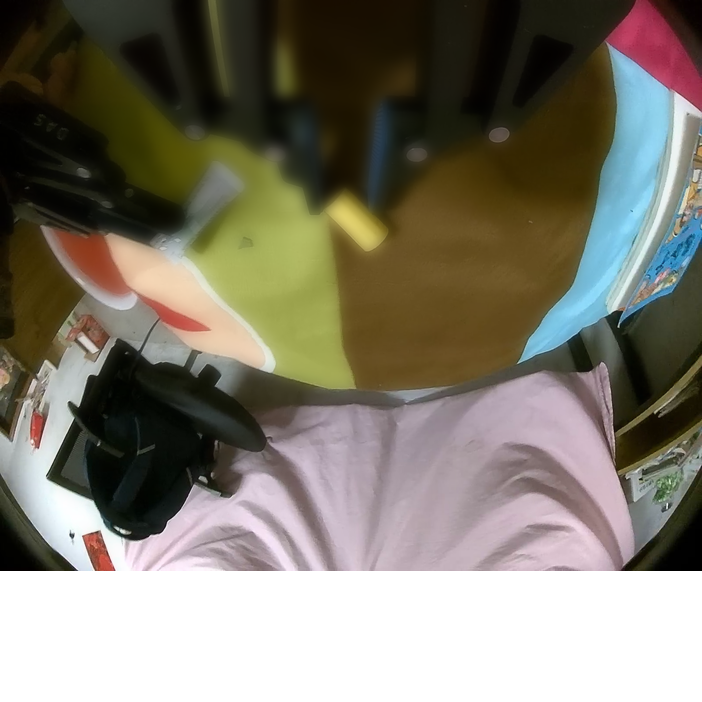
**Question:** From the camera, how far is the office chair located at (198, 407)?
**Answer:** The camera is 48.2 cm from the office chair located at (198, 407).

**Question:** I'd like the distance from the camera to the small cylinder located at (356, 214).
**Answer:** Depth: 11.4 cm.

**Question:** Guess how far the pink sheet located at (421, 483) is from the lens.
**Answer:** It's 60.7 cm away.

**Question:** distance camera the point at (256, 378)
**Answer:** It's about 106.1 cm away.

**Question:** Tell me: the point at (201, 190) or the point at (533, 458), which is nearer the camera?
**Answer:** The point at (201, 190) is nearer the lens.

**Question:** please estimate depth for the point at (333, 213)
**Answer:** Close to 11.4 cm.

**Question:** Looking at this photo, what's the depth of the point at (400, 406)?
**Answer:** 84.4 cm from the camera.

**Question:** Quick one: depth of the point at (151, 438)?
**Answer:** Somewhere near 43.0 cm.

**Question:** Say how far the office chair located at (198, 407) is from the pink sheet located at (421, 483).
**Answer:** About 65.7 cm, straight-line.

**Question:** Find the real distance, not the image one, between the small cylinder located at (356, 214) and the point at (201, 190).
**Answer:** I'd say 8.3 cm.

